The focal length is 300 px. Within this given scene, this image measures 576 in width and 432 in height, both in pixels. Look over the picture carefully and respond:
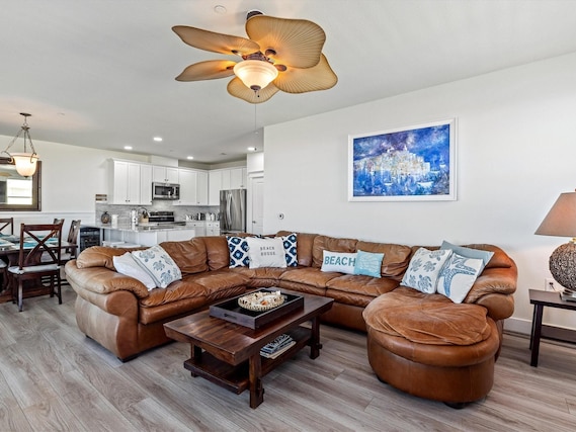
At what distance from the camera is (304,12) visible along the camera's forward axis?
6.81 feet

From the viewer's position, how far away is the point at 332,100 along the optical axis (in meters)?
3.78

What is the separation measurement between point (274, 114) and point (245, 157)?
3526mm

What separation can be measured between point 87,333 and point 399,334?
8.85ft

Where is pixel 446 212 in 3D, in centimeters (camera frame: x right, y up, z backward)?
(177, 3, -331)

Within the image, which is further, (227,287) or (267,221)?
(267,221)

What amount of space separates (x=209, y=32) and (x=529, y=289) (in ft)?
10.7

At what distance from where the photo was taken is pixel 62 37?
240 cm

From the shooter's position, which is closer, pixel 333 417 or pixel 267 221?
pixel 333 417

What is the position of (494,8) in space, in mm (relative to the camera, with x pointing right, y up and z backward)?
(1420, 1426, -2037)

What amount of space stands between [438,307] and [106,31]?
325 cm

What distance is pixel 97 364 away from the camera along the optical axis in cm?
239

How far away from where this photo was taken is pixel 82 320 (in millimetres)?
2792

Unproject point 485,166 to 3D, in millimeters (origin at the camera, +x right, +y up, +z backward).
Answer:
(2053, 515, -3082)

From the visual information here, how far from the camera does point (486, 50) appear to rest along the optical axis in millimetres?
2576

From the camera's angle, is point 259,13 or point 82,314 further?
point 82,314

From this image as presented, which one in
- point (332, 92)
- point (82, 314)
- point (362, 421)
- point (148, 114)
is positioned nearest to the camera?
point (362, 421)

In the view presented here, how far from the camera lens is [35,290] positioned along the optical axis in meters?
4.16

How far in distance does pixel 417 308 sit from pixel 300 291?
143 cm

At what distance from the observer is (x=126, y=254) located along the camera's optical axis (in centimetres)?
290

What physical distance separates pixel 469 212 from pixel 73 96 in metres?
4.75

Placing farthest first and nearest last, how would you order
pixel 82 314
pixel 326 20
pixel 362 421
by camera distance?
pixel 82 314 > pixel 326 20 > pixel 362 421

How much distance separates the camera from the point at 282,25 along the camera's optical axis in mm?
1517
